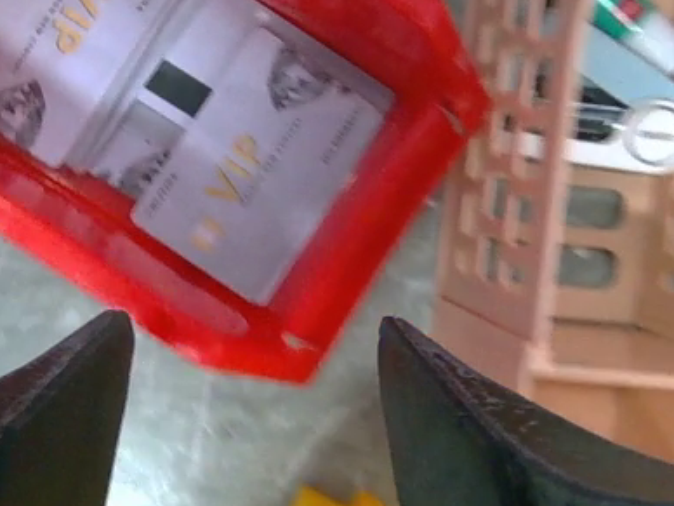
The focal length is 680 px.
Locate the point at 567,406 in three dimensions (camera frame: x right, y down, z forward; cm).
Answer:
(9.1, 6.1, 28.4)

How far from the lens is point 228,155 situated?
0.245 m

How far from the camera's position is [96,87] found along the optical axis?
9.22 inches

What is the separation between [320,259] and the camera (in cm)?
23.0

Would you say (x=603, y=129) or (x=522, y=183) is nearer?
(x=522, y=183)

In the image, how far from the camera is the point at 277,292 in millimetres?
248

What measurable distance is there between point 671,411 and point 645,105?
0.361ft

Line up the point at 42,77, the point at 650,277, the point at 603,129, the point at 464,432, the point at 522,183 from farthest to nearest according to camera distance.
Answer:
the point at 650,277 → the point at 603,129 → the point at 42,77 → the point at 522,183 → the point at 464,432

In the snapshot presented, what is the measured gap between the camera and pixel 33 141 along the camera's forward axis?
0.230 m

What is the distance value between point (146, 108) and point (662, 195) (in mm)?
196

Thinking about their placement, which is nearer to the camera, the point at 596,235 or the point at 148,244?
the point at 148,244

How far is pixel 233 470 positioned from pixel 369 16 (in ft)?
0.589

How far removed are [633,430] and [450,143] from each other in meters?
0.140

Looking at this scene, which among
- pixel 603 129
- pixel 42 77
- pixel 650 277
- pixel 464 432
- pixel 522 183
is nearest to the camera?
pixel 464 432

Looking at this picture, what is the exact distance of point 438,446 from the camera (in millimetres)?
104

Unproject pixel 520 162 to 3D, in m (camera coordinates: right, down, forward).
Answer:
(0.054, -0.027, 0.210)

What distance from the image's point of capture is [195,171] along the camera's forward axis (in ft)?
0.798

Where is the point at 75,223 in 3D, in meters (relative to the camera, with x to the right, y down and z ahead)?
(-0.079, -0.009, 0.199)

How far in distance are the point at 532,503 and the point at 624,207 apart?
22.7 cm

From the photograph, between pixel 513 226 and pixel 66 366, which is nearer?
pixel 66 366

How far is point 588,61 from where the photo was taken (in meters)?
0.248

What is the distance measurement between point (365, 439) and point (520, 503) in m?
0.210

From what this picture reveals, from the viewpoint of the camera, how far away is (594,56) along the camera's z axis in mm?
247
